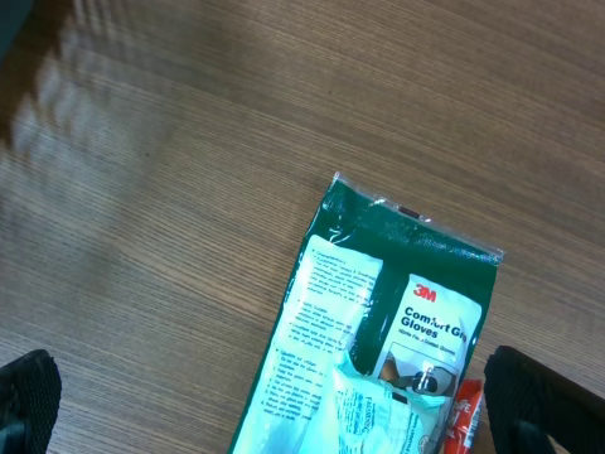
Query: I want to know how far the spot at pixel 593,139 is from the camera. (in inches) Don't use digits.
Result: thirteen inches
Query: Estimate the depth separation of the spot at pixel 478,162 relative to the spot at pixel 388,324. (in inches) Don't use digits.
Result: two inches
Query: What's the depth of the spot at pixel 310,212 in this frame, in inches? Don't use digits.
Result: eleven inches
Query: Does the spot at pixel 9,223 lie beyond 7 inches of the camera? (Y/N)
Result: Y
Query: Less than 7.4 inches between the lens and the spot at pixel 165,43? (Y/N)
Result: N
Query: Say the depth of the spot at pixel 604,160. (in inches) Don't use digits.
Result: thirteen inches
